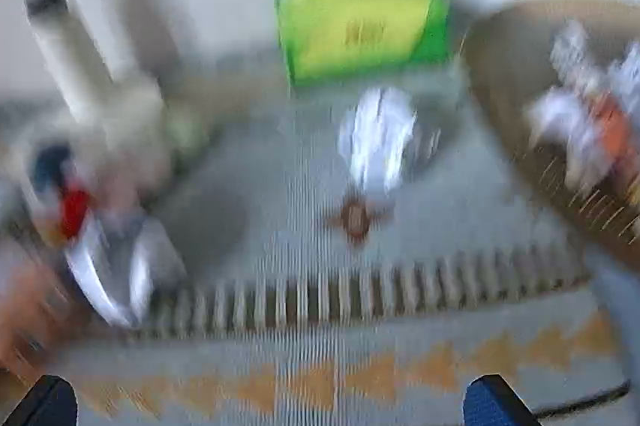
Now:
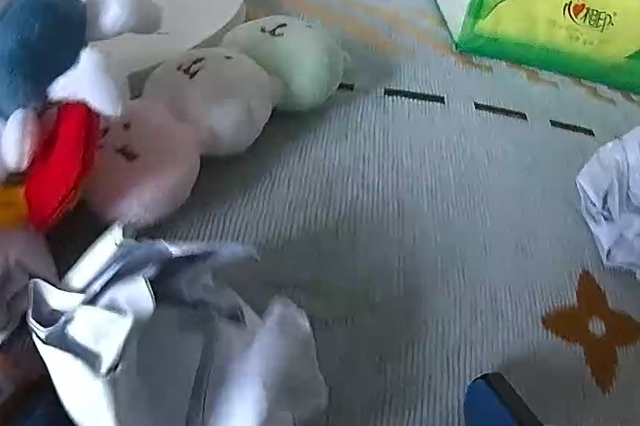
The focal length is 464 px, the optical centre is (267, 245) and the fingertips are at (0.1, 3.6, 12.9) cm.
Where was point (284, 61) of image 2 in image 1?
[174, 134]
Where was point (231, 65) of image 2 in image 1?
[149, 144]
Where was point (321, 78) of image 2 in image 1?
[194, 136]
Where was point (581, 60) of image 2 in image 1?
[382, 55]
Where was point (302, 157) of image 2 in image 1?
[192, 180]
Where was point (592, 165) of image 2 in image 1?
[349, 125]
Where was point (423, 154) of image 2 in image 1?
[258, 155]
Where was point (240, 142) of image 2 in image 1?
[159, 185]
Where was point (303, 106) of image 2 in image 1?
[190, 154]
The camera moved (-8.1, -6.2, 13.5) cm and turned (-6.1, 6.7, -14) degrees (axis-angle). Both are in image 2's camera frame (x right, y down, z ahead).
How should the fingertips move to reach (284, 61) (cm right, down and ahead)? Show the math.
Same point in image 1: (174, 134)
Lens distortion: small
Corrected for the turn = (174, 134) rotated by (6.1, -6.7, 14) degrees = (150, 49)
Disparity in x = 150 − 284 = -134 px
Pixels from centre = 150 − 267 = -117 px
Depth = (focal length × move right − pixels from centre × move ahead) ÷ disparity = (464 × (-8.1) − (-117) × 13.5) ÷ (-134) = (-3758.4 − (-1579.5)) ÷ (-134) = -2178.9 ÷ (-134) = 16.3 cm
Right of the camera ≈ 0.6 cm
Down from the camera ≈ -6.9 cm
From the fingertips = (right, down, depth) − fingertips = (0.6, -6.9, 16.3) − (0.1, 3.6, 12.9) = (0.5, -10.5, 3.4) cm
Between the fingers? no
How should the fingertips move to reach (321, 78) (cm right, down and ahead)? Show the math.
Same point in image 1: (194, 136)
Lens distortion: small
Corrected for the turn = (194, 136) rotated by (6.1, -6.7, 14) degrees = (171, 57)
Disparity in x = 171 − 321 = -150 px
Pixels from centre = 171 − 267 = -96 px
Depth = (focal length × move right − pixels from centre × move ahead) ÷ disparity = (464 × (-8.1) − (-96) × 13.5) ÷ (-150) = (-3758.4 − (-1296)) ÷ (-150) = -2462.4 ÷ (-150) = 16.4 cm
Right of the camera ≈ 2.0 cm
Down from the camera ≈ -6.2 cm
From the fingertips = (right, down, depth) − fingertips = (2.0, -6.2, 16.4) − (0.1, 3.6, 12.9) = (1.9, -9.8, 3.5) cm
Between the fingers? no
